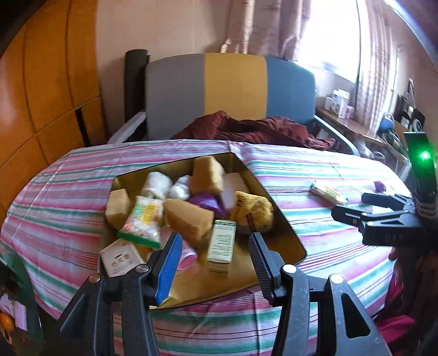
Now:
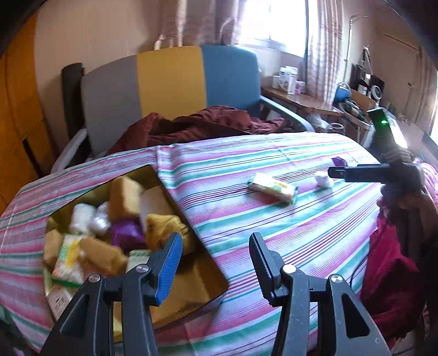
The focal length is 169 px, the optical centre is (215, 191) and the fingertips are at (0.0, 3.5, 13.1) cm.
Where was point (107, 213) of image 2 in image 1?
[187, 185]
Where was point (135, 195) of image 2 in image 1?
[220, 175]
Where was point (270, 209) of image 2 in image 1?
[326, 211]
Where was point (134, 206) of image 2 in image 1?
[219, 183]
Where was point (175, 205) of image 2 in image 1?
[258, 190]
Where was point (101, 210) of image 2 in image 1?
[181, 181]
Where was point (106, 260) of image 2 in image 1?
[198, 221]
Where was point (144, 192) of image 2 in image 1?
[225, 175]
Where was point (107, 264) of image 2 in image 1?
[199, 225]
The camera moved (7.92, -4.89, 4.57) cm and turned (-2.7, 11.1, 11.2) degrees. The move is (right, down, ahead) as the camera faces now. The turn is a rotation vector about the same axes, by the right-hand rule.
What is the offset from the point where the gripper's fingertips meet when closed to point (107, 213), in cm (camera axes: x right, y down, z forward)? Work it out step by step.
In image 1: (187, 185)
Lens distortion: too large to triangulate
Depth by eye ≈ 25.2 cm
Right of the camera ≈ -19.0 cm
Down from the camera ≈ 4.0 cm
From the fingertips = (right, down, depth) - fingertips = (-19.0, 4.0, 25.2) - (0.0, 3.5, 13.1) = (-19.0, 0.5, 12.1) cm
Would closing now pinch that exact spot? no
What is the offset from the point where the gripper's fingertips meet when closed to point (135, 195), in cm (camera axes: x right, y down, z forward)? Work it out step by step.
In image 1: (220, 175)
Lens distortion: too large to triangulate
Depth by eye ≈ 27.1 cm
Right of the camera ≈ -13.8 cm
Down from the camera ≈ 0.7 cm
From the fingertips = (right, down, depth) - fingertips = (-13.8, 0.7, 27.1) - (0.0, 3.5, 13.1) = (-13.8, -2.8, 14.0) cm
Would closing now pinch that exact spot? no
